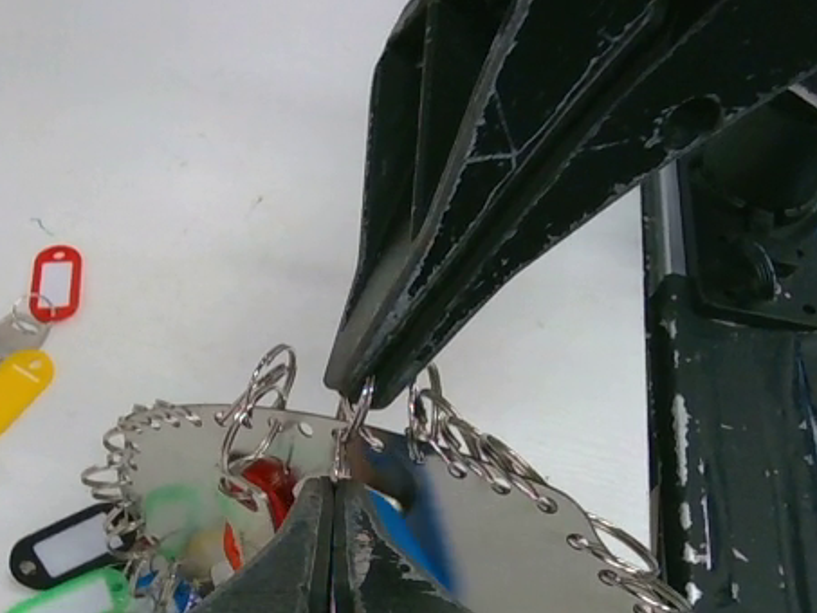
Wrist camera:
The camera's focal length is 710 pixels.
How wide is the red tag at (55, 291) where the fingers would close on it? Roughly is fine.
1 inch.
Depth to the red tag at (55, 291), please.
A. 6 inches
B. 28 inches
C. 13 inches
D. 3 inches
C.
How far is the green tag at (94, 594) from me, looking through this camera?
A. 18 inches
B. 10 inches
B.
